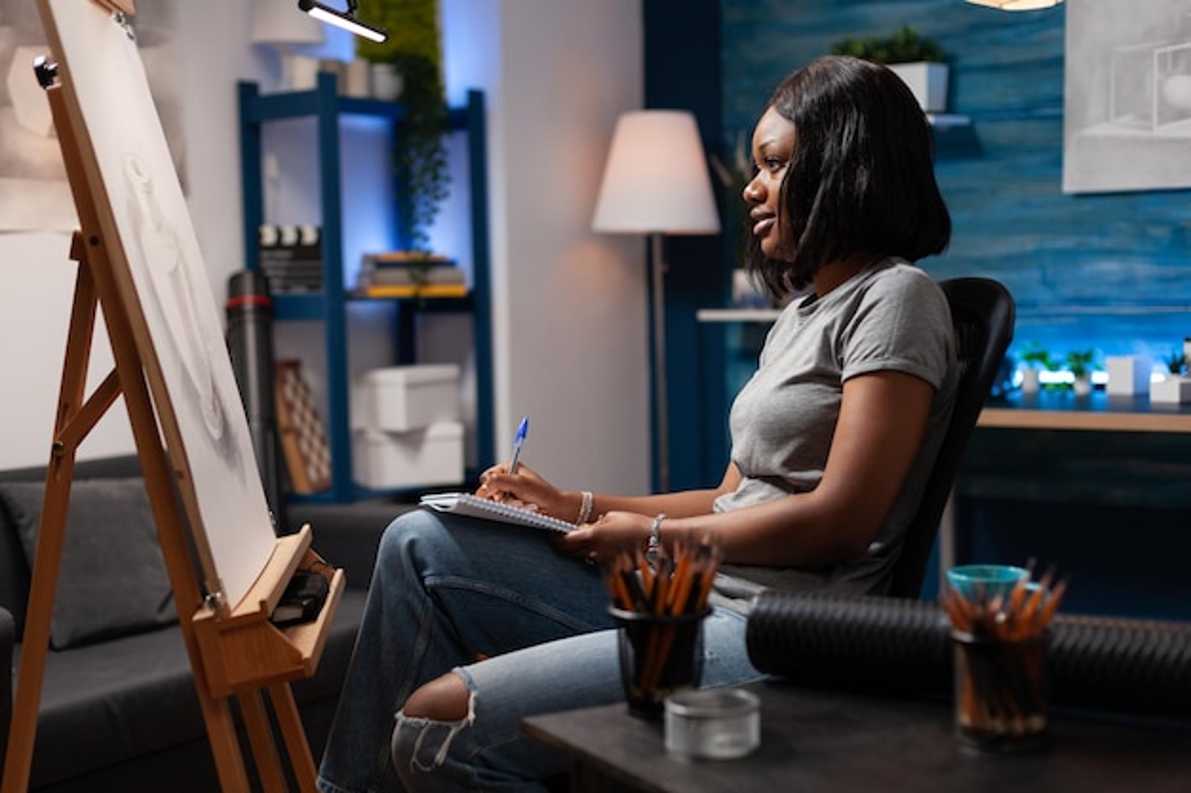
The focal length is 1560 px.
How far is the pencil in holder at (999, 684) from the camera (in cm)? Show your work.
Opposite edges: (998, 641), (998, 750)
Actual span ≈ 8.8 cm
Span in pixels = 750 - 641 = 109 px
Distance = focal length · actual span / span in pixels = 1560 · 8.8 / 109 = 125.9 cm
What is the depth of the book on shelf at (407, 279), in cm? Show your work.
Opposite edges: (358, 276), (465, 275)
Actual span ≈ 28.7 cm
Span in pixels = √((465 - 358)² + (276 - 275)²) = 107 px
Distance = focal length · actual span / span in pixels = 1560 · 28.7 / 107 = 418.4 cm
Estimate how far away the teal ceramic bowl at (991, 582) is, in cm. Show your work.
Opposite edges: (945, 577), (1026, 575)
Actual span ≈ 6.9 cm
Span in pixels = √((1026 - 945)² + (577 - 575)²) = 81 px
Distance = focal length · actual span / span in pixels = 1560 · 6.9 / 81 = 132.9 cm
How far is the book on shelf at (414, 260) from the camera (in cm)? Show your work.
Opposite edges: (362, 260), (451, 259)
Actual span ≈ 24.1 cm
Span in pixels = √((451 - 362)² + (260 - 259)²) = 89 px
Distance = focal length · actual span / span in pixels = 1560 · 24.1 / 89 = 422.4 cm
